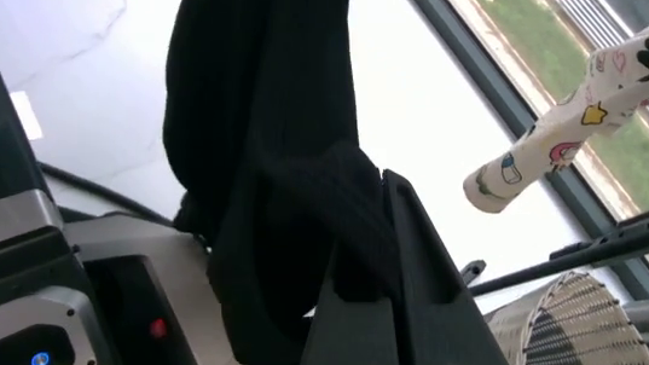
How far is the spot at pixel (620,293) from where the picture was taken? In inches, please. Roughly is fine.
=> roughly 45 inches
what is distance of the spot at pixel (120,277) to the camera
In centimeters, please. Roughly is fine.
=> roughly 62 centimeters
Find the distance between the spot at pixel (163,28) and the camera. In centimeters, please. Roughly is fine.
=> roughly 106 centimeters
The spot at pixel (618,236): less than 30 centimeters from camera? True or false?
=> false
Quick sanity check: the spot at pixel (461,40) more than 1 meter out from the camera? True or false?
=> true
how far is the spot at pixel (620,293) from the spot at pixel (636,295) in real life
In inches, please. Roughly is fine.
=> roughly 2 inches
